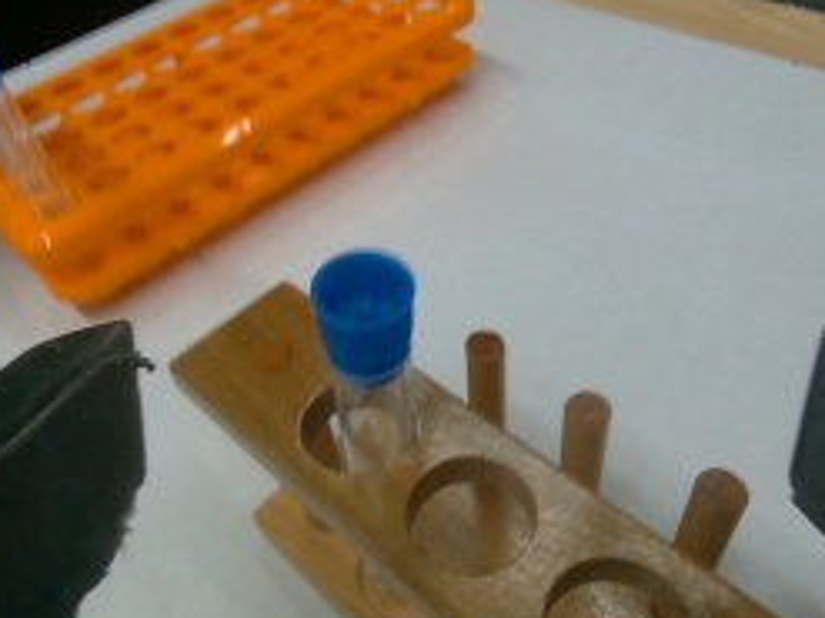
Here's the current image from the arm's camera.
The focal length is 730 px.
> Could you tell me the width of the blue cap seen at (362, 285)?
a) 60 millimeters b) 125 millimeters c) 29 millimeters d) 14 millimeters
d)
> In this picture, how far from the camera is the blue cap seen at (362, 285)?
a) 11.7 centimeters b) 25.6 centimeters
a)
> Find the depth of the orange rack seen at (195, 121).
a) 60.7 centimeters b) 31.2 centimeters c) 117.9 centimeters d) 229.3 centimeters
b)
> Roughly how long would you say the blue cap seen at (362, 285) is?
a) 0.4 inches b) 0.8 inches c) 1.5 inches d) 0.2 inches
b)
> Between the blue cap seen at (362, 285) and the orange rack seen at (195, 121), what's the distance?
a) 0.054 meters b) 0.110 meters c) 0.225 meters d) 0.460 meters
c)
